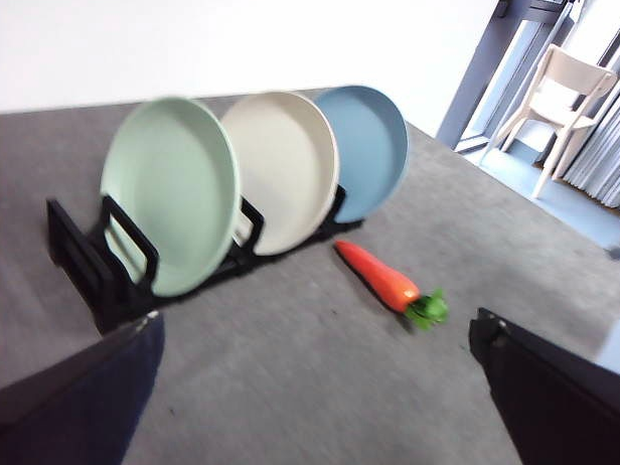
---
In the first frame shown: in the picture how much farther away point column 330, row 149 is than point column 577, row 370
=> 43 cm.
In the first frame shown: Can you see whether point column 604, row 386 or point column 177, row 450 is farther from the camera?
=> Point column 177, row 450.
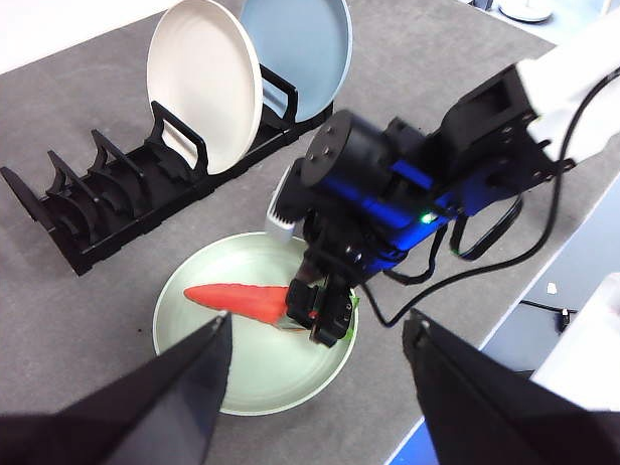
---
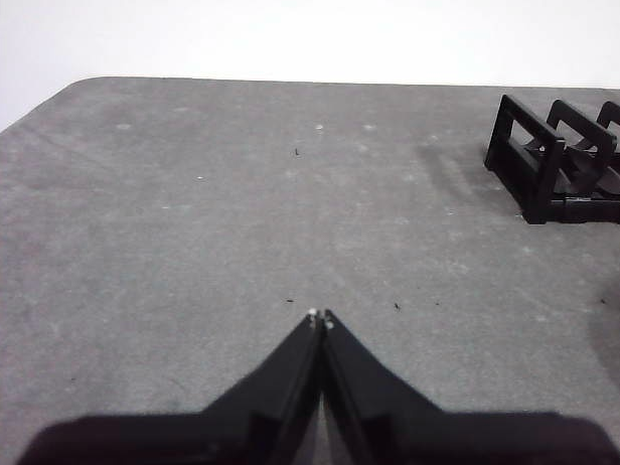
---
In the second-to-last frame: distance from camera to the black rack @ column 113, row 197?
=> 55 cm.
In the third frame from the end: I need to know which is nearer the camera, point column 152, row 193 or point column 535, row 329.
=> Point column 152, row 193.
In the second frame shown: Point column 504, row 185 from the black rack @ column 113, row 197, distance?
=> 45 cm.
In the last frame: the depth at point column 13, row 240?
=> 36 cm.
